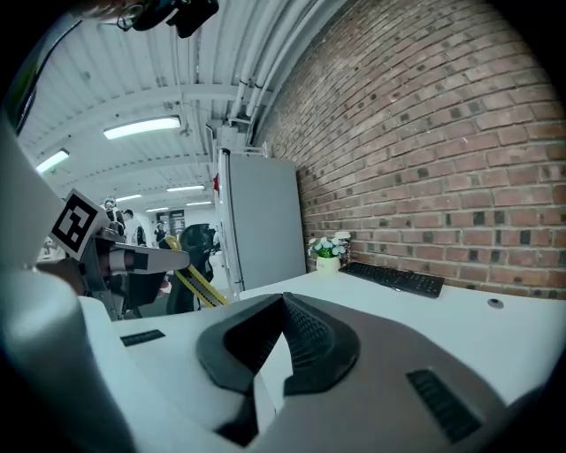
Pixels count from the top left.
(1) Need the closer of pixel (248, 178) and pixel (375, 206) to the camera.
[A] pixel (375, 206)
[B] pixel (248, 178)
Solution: A
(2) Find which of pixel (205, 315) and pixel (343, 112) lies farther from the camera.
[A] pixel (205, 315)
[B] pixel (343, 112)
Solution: B
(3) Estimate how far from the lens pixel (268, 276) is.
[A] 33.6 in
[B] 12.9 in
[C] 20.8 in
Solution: A
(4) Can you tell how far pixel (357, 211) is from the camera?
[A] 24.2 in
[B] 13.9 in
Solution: A
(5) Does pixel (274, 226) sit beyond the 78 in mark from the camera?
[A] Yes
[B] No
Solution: B
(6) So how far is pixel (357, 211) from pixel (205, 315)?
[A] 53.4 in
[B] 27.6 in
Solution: B
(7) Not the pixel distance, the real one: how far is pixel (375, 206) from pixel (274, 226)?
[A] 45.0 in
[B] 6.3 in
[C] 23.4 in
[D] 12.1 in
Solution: C
